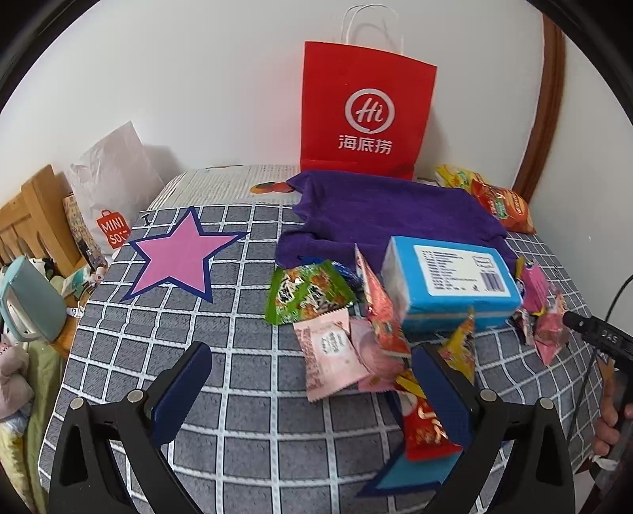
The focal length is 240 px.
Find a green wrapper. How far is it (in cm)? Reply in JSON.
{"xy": [308, 292], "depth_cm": 21.7}
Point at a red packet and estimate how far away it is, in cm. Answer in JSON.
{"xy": [426, 431], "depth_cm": 13.9}
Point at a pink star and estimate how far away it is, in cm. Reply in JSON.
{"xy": [178, 257], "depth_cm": 28.3}
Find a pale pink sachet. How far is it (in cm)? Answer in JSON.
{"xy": [329, 355], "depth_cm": 19.1}
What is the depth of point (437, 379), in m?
0.080
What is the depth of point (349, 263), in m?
0.268
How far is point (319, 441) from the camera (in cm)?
15.2
